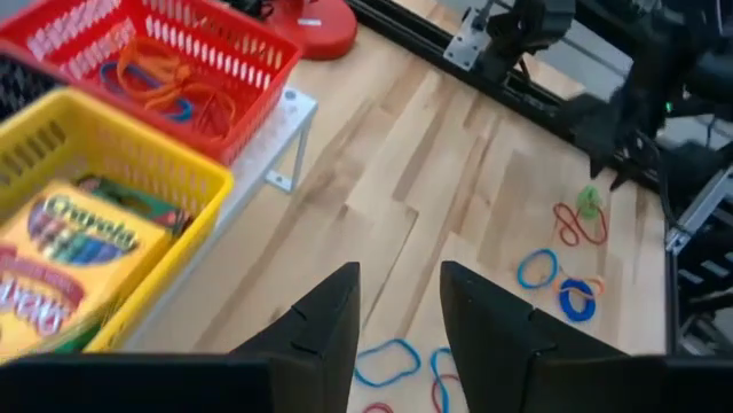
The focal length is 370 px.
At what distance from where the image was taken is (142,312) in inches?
7.55

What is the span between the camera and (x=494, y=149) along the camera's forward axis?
562 mm

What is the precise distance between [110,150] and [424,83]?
47.2 centimetres

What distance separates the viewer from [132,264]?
18.9cm

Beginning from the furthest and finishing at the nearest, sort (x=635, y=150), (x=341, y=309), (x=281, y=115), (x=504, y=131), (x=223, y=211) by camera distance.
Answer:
(x=504, y=131) → (x=635, y=150) → (x=281, y=115) → (x=223, y=211) → (x=341, y=309)

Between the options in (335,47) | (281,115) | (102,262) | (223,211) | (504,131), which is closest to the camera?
(102,262)

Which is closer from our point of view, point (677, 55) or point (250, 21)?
point (250, 21)

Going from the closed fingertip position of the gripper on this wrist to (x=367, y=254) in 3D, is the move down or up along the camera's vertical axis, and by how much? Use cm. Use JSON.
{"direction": "down", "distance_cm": 3.1}

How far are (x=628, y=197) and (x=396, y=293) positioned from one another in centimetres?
44.5

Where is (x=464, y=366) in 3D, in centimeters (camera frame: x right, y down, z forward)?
(2.2, 3.7, 8.8)

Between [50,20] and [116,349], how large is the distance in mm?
215

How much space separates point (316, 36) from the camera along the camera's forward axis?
1.761ft

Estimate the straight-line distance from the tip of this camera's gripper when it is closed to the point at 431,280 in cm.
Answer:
33.1

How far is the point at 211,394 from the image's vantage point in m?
0.04

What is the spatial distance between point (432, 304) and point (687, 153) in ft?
1.66

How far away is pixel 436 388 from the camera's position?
0.37 meters

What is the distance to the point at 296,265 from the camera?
394 millimetres

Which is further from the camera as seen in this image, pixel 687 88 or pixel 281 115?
pixel 687 88

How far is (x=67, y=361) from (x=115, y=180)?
0.25 metres

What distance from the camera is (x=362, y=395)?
1.152 feet

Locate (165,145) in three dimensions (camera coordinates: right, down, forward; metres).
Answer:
(-0.114, -0.036, 0.206)

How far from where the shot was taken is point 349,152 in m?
0.49

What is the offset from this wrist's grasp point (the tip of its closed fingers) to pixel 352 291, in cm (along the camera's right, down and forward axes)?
(-1.4, -0.1, -2.6)

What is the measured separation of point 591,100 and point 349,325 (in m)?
0.59

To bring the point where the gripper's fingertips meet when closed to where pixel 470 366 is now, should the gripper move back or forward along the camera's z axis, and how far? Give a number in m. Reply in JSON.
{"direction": "back", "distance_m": 0.025}

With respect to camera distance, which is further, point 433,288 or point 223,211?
point 433,288

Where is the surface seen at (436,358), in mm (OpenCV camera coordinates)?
(70, 155, 387)
